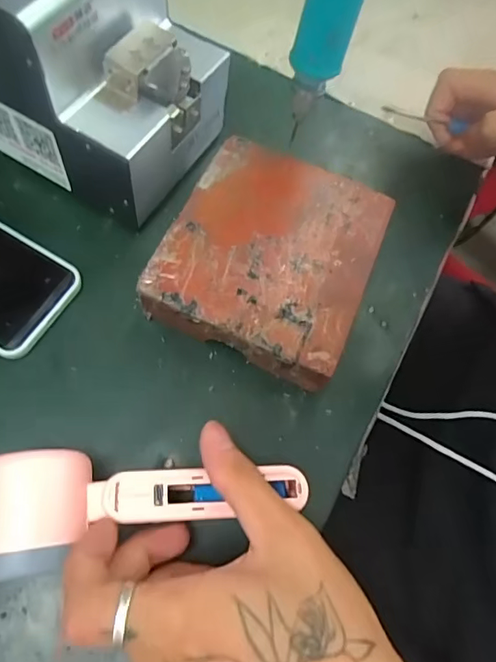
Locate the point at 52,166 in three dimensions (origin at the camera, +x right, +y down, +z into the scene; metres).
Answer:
(-0.142, -0.119, 0.324)

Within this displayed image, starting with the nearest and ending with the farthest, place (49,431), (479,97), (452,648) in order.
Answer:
(49,431)
(479,97)
(452,648)

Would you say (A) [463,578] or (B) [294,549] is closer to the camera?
(B) [294,549]

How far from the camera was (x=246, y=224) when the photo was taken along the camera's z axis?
1.038 ft

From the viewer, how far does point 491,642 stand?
406mm

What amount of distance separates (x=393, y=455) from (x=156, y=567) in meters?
0.30

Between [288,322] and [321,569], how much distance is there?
13.0 cm

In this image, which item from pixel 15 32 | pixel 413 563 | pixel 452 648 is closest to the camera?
pixel 15 32

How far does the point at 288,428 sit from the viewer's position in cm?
31.1

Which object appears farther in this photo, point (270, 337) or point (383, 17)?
point (383, 17)

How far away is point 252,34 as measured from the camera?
17.19 inches

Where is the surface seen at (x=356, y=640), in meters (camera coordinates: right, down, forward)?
(0.042, 0.120, 0.208)

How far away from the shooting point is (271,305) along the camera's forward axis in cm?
29.4

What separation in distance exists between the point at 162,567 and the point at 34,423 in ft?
0.37

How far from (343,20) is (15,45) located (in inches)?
7.37

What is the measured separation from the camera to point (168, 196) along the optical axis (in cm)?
36.1

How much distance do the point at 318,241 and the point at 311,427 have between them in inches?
4.69

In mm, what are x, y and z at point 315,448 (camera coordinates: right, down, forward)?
(41, 70, 310)

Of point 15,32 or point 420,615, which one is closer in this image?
point 15,32

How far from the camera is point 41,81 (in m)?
0.25

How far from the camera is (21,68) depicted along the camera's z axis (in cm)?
24.6

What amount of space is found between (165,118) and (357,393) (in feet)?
0.71

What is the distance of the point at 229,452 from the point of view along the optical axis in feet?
0.80
